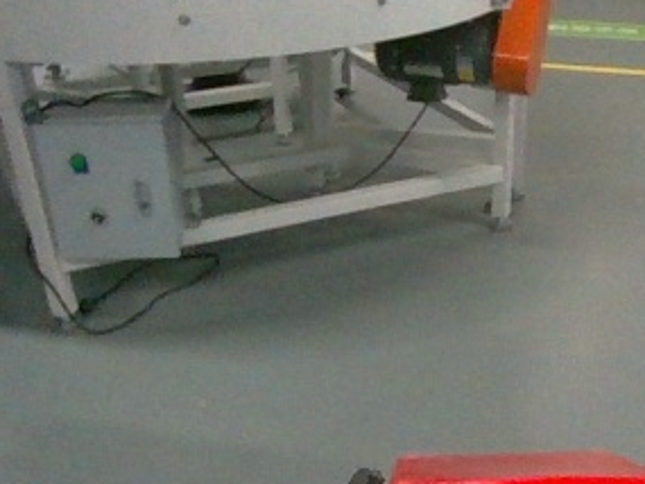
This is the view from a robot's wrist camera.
In the comparison between the spot at (x=489, y=175) and the spot at (x=164, y=105), the closer to the camera is the spot at (x=164, y=105).
The distance of the spot at (x=489, y=175) from the spot at (x=164, y=105) is about 0.87 metres.
The range from the camera to the spot at (x=91, y=125) is 1.90 metres.
The spot at (x=121, y=206) sits 1.98 metres from the camera.
